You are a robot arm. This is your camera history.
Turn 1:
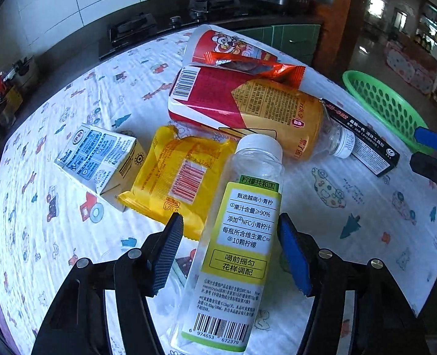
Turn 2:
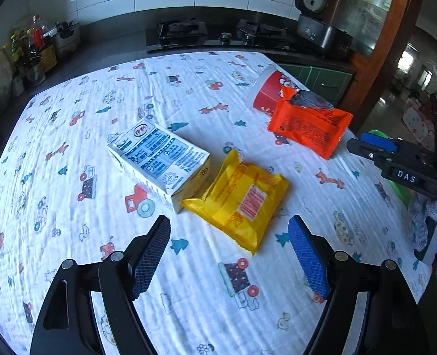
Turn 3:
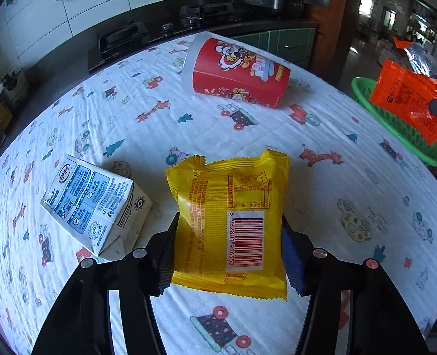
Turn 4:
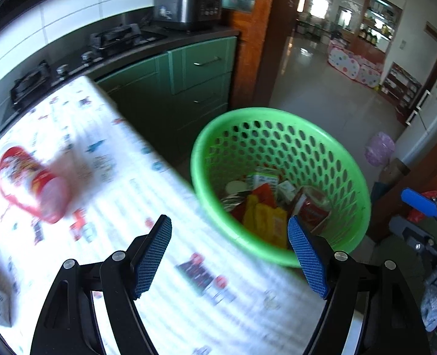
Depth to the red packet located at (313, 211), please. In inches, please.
Maybe 11.1 in.
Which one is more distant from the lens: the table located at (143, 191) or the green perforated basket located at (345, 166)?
I'd go with the green perforated basket.
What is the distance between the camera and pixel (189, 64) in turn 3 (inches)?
Roughly 7.3 in from the viewpoint.
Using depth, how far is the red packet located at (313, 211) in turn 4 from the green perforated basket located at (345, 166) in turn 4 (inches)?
About 4.0 in, straight-line.
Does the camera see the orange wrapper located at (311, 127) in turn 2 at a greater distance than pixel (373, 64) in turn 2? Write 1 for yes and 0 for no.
0
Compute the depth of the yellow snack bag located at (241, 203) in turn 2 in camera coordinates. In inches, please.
Looks like 7.0 in.
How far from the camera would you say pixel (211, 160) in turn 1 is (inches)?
It's 6.3 in away.
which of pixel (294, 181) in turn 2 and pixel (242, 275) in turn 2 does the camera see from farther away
Pixel (294, 181) in turn 2, by depth.
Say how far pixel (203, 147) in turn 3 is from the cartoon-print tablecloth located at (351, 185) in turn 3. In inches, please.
Roughly 6.3 in.
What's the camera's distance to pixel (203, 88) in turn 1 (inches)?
Around 6.1 in.
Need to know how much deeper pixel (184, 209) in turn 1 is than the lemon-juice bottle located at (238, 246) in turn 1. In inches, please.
Close to 1.8 in.
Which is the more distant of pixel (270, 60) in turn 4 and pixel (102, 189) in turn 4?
Looks like pixel (270, 60) in turn 4.
